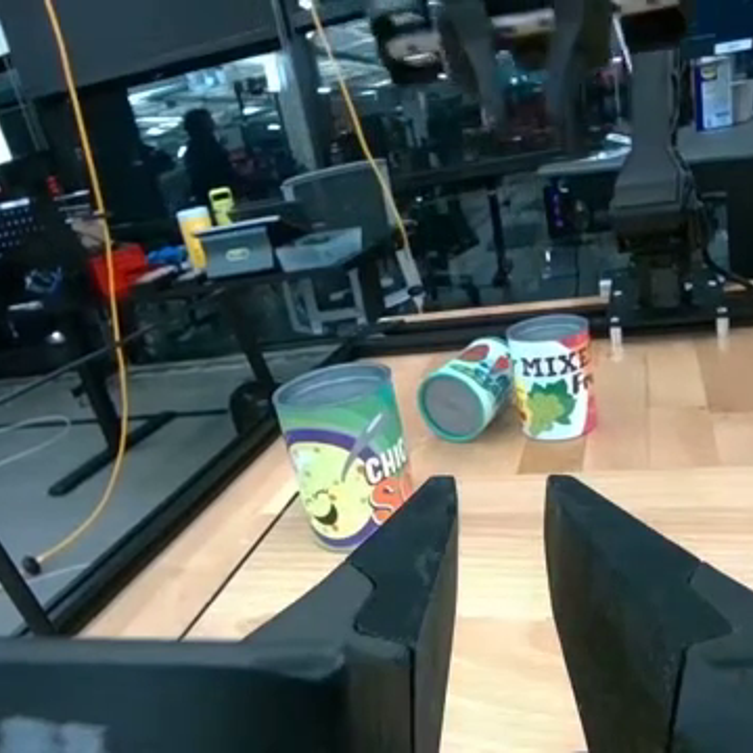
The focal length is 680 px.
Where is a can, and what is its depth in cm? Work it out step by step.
Pixel: (337, 415)
Opposite edges: (294, 470), (405, 439)
Span in pixels = √((405 - 294)² + (470 - 439)²) = 115 px
Real span ≈ 5.9 cm
Distance = focal length · real span / span in pixels = 680 · 5.9 / 115 = 34.9 cm
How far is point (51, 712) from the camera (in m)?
0.036
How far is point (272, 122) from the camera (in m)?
3.507
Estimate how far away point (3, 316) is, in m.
2.363
